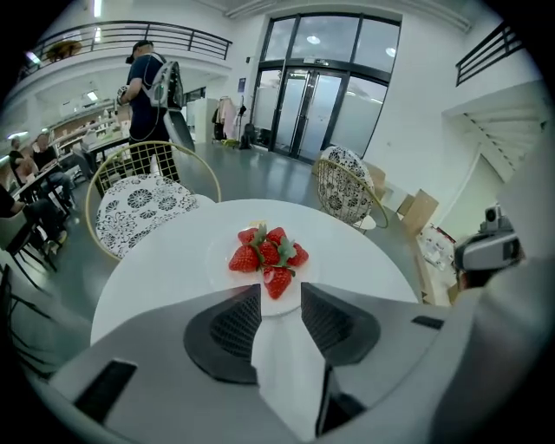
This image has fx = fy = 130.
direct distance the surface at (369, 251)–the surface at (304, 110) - 13 ft
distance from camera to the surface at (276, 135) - 11 ft
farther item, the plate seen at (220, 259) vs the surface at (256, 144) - the surface at (256, 144)
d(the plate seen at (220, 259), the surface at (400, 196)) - 11 ft
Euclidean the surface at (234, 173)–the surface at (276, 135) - 7 ft
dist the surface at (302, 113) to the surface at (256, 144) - 6 ft
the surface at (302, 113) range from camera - 9 ft
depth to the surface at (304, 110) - 9 ft
